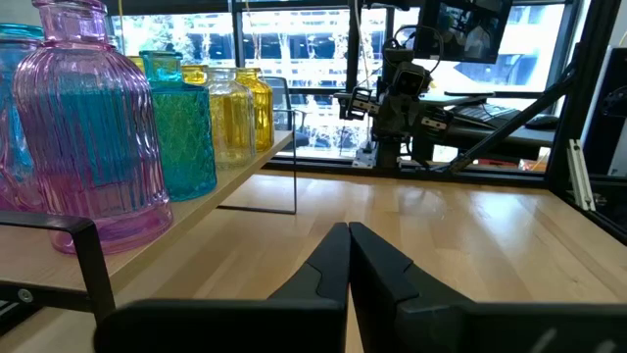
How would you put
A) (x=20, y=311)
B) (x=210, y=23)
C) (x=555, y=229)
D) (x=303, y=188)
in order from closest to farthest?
(x=20, y=311)
(x=555, y=229)
(x=303, y=188)
(x=210, y=23)

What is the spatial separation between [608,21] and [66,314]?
937 millimetres

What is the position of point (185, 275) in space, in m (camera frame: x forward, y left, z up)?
(0.398, 0.164, -0.119)

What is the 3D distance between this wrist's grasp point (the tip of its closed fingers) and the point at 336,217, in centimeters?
44.6

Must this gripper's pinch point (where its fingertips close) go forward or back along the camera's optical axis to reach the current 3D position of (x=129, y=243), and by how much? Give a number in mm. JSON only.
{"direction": "forward", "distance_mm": 92}

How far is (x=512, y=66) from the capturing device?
5.941 feet

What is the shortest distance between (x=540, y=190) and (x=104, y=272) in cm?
78.8

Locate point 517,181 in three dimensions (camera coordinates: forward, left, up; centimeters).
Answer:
(70.2, -45.0, -0.4)

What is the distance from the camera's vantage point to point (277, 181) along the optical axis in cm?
71.7

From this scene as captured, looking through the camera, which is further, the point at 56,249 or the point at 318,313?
the point at 56,249

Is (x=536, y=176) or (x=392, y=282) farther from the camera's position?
(x=536, y=176)

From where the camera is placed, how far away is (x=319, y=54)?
6.350ft

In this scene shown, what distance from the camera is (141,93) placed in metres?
0.211

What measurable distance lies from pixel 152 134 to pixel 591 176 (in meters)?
0.888

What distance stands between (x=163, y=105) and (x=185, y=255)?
25.9 centimetres

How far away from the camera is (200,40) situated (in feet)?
6.125

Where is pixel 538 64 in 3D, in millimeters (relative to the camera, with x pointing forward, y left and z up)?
(1784, -1263, 659)

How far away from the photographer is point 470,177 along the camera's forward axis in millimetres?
719

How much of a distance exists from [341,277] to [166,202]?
20.0cm

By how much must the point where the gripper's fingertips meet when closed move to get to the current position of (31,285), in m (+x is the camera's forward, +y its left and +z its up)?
(0.051, 0.156, -0.035)

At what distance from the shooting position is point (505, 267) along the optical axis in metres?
0.414

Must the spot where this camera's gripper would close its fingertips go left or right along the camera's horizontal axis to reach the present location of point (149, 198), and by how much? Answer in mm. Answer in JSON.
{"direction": "left", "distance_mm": 124}

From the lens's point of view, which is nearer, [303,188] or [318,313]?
[318,313]

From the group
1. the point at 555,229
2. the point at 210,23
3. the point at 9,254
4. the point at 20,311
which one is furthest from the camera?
the point at 210,23

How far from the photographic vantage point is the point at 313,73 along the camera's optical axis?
6.493 feet

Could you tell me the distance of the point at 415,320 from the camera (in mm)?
51
